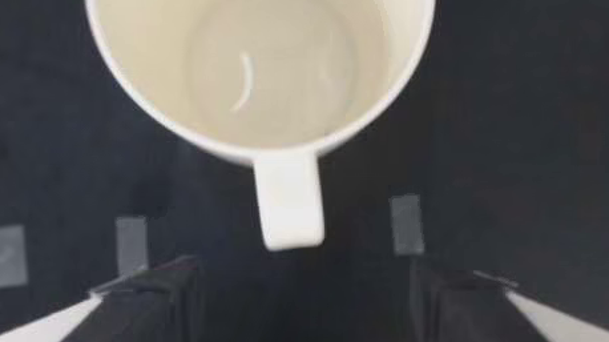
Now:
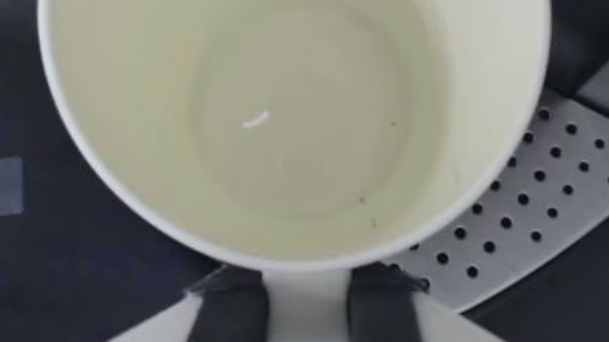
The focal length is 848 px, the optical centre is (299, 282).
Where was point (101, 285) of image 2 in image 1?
out of view
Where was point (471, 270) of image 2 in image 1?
out of view
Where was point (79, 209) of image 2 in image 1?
out of view
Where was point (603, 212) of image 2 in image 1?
out of view
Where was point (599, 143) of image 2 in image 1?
out of view
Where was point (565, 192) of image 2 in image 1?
out of view
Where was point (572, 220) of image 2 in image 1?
out of view
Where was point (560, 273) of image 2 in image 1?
out of view
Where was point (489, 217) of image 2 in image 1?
out of view
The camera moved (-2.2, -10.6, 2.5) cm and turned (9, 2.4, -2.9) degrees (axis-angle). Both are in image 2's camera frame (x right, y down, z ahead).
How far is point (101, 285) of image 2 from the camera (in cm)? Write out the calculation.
In image 1: out of view, so can't triangulate
Depth by eye ≈ 26.1 cm
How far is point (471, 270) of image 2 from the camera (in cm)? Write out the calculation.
In image 1: out of view, so can't triangulate
Depth by eye ≈ 24.0 cm
